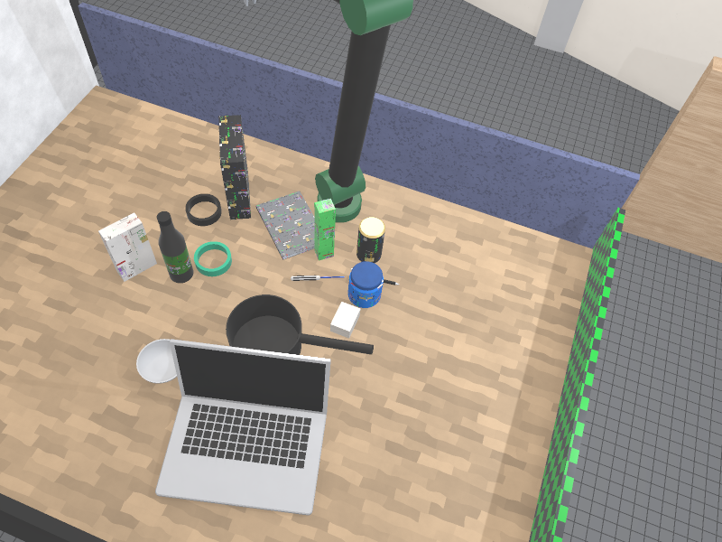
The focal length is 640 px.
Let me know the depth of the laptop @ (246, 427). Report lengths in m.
Approx. 1.40 meters

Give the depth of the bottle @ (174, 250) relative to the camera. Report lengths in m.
Approx. 1.49 meters

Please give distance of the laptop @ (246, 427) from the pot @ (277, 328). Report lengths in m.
Approx. 0.26 meters

